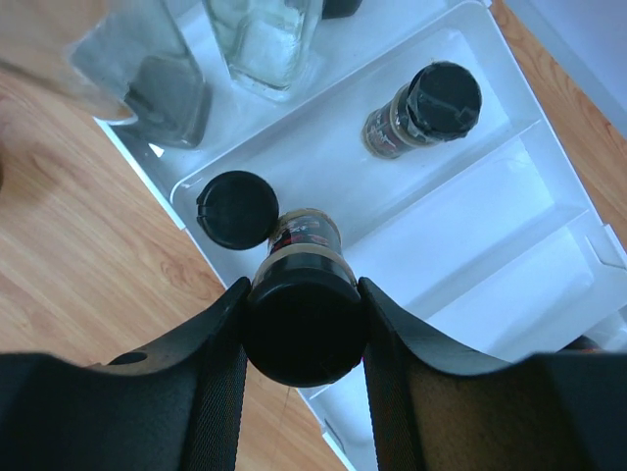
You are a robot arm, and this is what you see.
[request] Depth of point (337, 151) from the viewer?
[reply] 11.8 inches
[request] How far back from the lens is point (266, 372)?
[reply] 4.5 inches
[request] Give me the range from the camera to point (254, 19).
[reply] 10.5 inches
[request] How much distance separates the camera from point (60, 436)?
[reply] 1.6 inches
